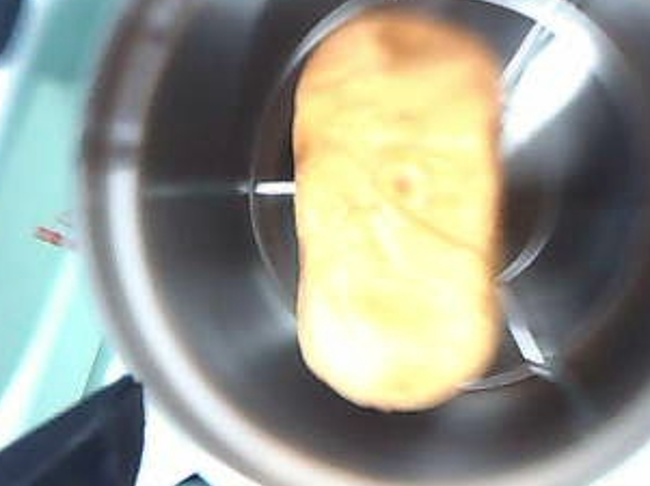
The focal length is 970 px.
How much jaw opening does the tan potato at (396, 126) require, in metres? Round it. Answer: Approximately 0.05 metres.
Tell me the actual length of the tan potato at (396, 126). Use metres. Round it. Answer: Approximately 0.09 metres.
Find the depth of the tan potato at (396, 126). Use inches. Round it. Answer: Approximately 9 inches.
